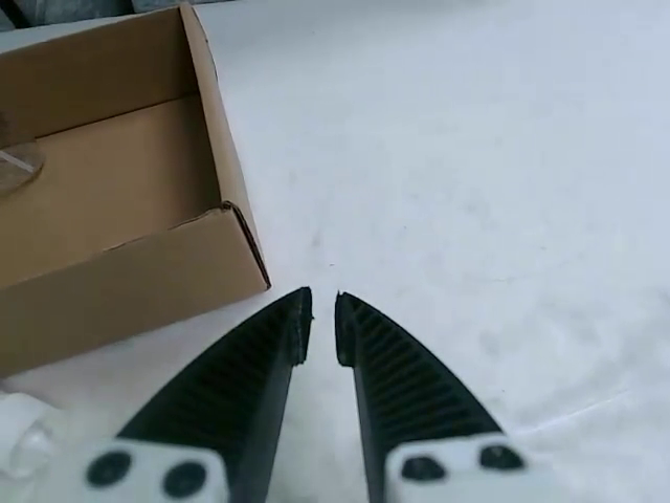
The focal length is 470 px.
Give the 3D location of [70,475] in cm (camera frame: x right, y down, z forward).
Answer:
(-4.1, 3.4, 7.1)

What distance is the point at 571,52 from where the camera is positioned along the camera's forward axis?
0.317 meters

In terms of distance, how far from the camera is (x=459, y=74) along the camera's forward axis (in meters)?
0.311

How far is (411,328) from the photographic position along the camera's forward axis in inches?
7.81

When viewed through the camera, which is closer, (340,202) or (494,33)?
(340,202)

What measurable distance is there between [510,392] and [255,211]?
0.148m

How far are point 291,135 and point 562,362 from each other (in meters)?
0.189

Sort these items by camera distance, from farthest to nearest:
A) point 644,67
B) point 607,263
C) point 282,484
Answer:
point 644,67, point 607,263, point 282,484

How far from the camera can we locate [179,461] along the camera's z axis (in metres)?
0.075

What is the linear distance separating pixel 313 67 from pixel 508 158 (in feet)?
0.500

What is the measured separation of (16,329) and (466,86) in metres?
0.272

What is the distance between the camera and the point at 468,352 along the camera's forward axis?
190mm

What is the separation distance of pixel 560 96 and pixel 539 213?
0.330 feet

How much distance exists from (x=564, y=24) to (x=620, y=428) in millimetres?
285

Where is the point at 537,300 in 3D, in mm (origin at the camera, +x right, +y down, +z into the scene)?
(83, 21, 203)

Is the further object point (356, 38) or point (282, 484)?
point (356, 38)

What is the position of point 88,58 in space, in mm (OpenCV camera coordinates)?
(-138, -104, 254)

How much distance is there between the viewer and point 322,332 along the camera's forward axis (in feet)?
0.657

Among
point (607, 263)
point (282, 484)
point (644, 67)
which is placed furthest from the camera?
point (644, 67)

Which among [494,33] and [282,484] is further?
[494,33]

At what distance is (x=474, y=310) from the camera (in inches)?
7.95

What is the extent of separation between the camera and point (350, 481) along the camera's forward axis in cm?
16.3

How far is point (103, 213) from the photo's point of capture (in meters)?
0.247
